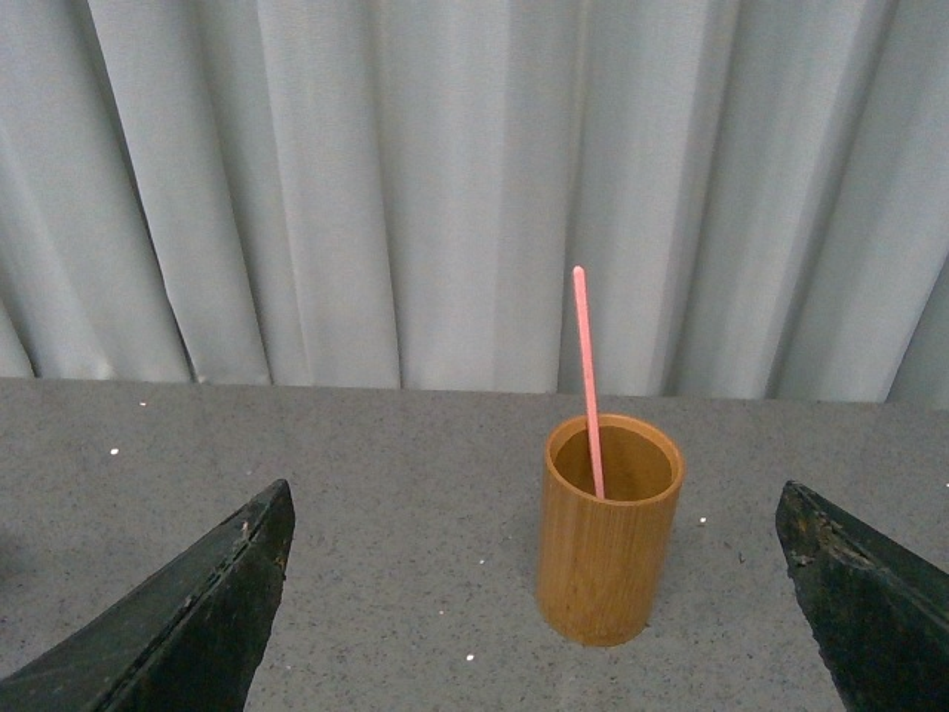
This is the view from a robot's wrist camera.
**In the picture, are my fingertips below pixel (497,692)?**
No

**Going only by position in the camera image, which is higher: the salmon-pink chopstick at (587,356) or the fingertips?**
The salmon-pink chopstick at (587,356)

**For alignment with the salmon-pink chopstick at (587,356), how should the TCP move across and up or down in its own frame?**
Right by 0.062 metres, down by 0.113 metres

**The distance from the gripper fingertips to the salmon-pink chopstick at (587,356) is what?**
Roughly 0.280 metres

